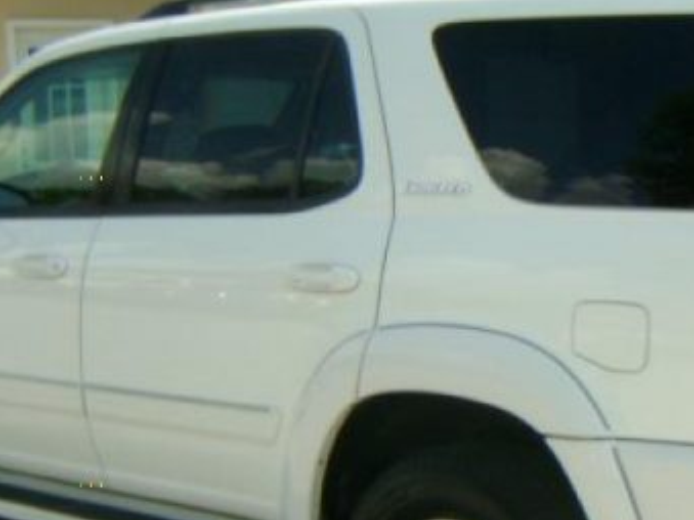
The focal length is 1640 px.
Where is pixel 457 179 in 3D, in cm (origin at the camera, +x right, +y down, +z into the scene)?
(29, -21, 436)

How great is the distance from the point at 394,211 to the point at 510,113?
42 centimetres

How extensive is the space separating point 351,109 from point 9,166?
158 cm

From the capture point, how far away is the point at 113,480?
523 centimetres

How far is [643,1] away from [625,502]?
126 centimetres

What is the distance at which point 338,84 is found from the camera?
4.74m

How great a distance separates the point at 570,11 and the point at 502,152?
1.32 feet

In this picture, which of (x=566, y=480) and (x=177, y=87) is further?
(x=177, y=87)

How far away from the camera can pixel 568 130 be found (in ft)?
13.8

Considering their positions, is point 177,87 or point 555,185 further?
point 177,87

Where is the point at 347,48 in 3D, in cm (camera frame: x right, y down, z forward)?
(0, -60, 473)

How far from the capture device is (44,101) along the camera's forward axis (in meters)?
5.71

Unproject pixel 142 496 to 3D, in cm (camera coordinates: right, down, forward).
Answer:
(-64, 74, 518)

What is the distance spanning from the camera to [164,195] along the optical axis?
202 inches

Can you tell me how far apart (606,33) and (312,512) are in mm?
1564

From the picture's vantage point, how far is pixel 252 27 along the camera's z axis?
504 centimetres

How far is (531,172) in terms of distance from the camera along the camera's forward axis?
424 cm

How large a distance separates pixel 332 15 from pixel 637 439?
5.34ft

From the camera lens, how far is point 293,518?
4.68 metres

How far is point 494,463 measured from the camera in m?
4.20
